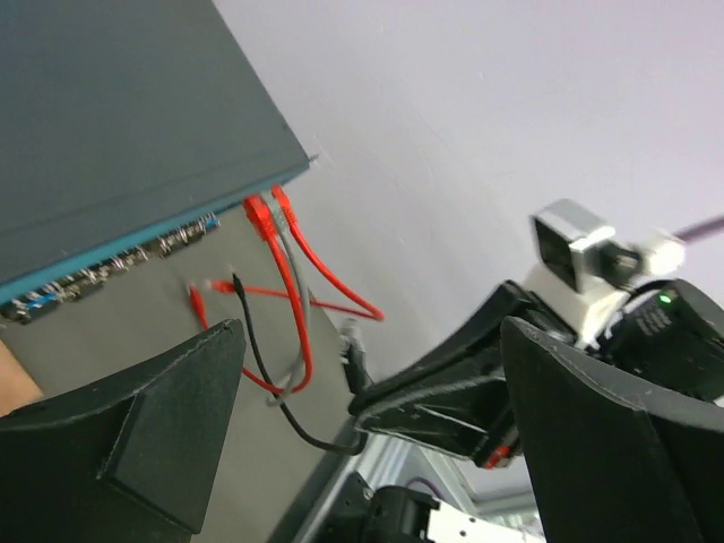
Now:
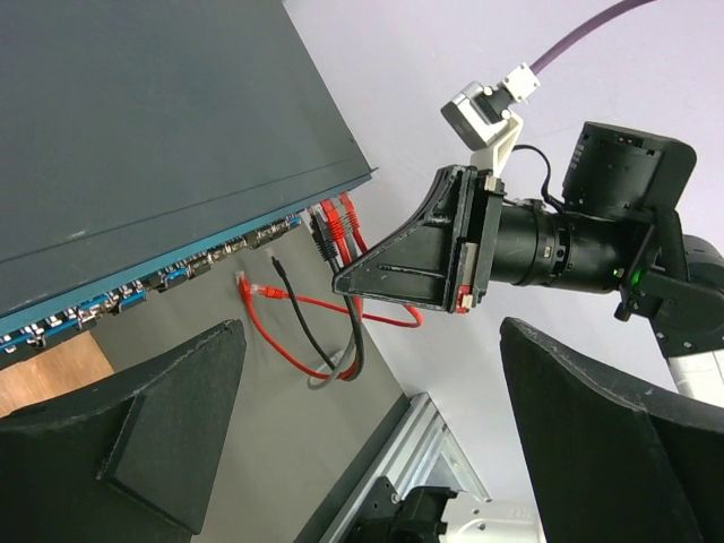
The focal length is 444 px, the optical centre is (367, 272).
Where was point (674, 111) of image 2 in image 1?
[628, 83]
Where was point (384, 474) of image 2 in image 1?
[354, 470]
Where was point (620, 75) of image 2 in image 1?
[573, 47]
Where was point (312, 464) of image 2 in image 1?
[276, 469]
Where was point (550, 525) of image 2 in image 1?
on the gripper
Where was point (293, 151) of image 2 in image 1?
[209, 143]
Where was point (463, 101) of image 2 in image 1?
moved
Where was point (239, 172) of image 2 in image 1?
[135, 172]
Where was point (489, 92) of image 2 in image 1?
moved
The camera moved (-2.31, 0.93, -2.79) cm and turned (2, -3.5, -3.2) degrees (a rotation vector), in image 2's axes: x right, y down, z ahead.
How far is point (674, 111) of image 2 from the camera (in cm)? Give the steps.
In image 1: (628, 83)
Lens distortion: small
Without the rotation = (628, 83) rotated by (-2, 3.5, 3.2) degrees = (672, 110)
Shift in x = 672 - 674 = -2 px, too small to triangulate
Depth by eye: about 54.8 cm
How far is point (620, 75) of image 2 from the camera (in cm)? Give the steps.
In image 1: (573, 47)
Lens distortion: small
Without the rotation = (573, 47) rotated by (-2, 3.5, 3.2) degrees = (615, 72)
Shift in x = 615 - 620 = -5 px, too small to triangulate
Depth by eye: about 56.2 cm
